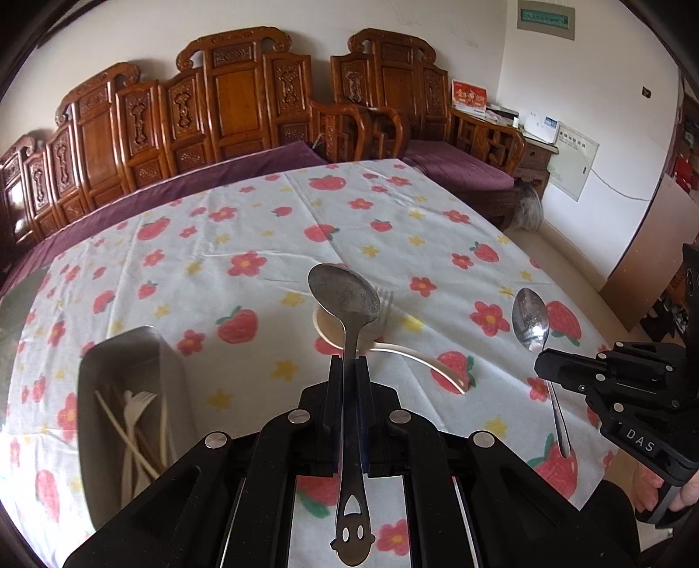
Of point (208,394) and point (212,239), the camera is closer to point (208,394).
Comparing point (351,313) and point (525,389), the more distant object is point (525,389).
From the lens, point (242,85) is about 83cm away.
In camera coordinates, point (550,231) has a depth of 137cm.
The camera sees point (545,130) at a depth of 107cm.
